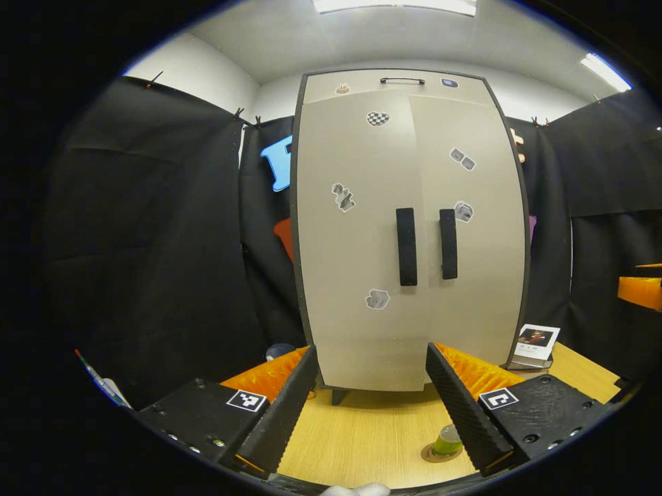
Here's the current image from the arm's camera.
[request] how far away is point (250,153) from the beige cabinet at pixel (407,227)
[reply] 106.0 centimetres
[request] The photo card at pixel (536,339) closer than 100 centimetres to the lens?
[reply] yep
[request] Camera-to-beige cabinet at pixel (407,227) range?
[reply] 32.4 centimetres
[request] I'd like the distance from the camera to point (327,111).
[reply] 38.4 centimetres
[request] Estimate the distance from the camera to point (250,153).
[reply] 104.6 centimetres
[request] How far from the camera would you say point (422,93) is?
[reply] 36.2 centimetres
